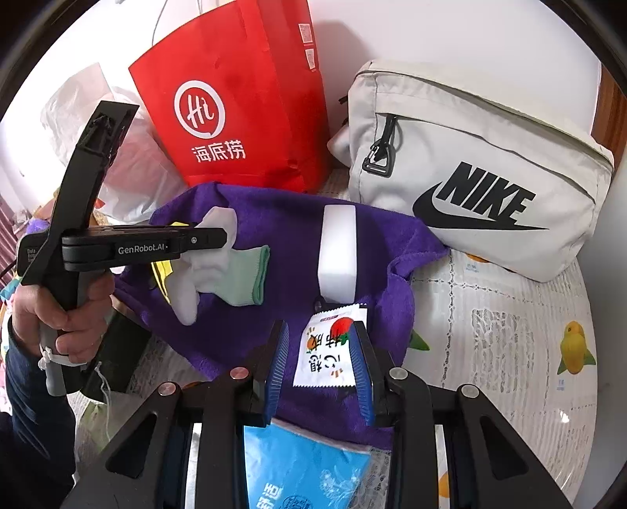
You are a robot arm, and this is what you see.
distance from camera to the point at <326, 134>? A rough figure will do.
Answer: Roughly 12 inches.
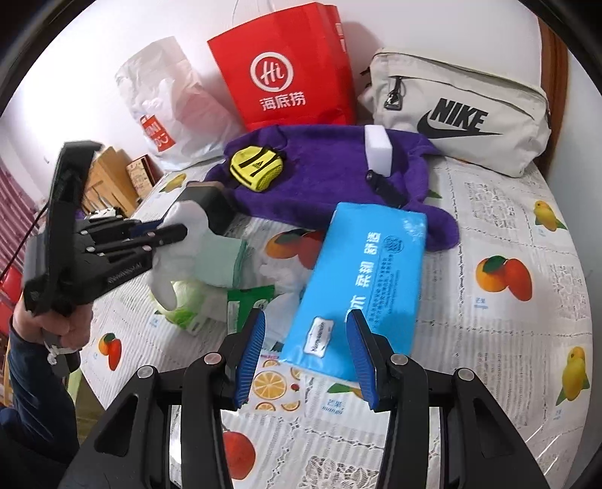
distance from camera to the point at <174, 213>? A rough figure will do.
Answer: Roughly 8 inches.
